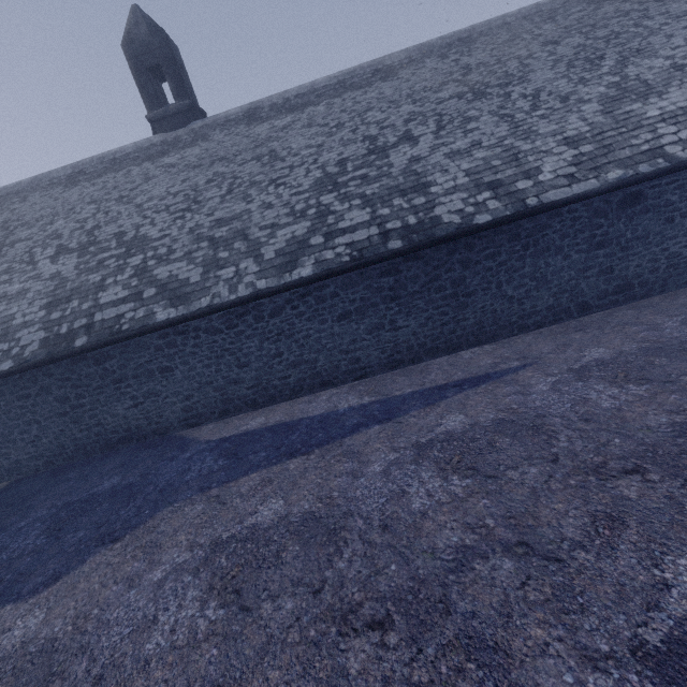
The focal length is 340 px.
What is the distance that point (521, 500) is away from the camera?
4055 millimetres

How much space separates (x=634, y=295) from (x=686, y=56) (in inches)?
264

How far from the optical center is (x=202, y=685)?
10.5ft

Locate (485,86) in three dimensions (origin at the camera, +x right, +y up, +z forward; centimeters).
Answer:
(426, 771, 1030)

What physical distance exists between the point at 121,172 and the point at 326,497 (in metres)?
13.7

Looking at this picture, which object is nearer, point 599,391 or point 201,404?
point 599,391

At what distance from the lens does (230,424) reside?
864 cm

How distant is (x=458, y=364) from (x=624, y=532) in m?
4.86

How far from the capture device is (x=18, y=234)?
11.5 m

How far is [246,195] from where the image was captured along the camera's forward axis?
10148mm

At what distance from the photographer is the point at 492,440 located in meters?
5.20

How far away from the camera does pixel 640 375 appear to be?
5641 millimetres

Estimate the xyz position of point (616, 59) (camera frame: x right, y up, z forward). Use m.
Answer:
(7.60, 7.90, 9.55)

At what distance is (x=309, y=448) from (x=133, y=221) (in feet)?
30.0

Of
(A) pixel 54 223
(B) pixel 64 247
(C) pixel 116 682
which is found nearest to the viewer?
(C) pixel 116 682

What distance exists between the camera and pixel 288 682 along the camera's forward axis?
9.89 ft

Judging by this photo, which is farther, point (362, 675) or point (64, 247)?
point (64, 247)

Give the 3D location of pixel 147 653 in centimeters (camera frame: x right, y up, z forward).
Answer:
(-208, -328, 364)

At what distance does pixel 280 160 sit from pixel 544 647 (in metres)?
12.0

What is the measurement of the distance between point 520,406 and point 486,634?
3671 millimetres

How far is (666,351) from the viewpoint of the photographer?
606cm

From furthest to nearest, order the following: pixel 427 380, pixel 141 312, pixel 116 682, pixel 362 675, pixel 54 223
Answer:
1. pixel 54 223
2. pixel 141 312
3. pixel 427 380
4. pixel 116 682
5. pixel 362 675
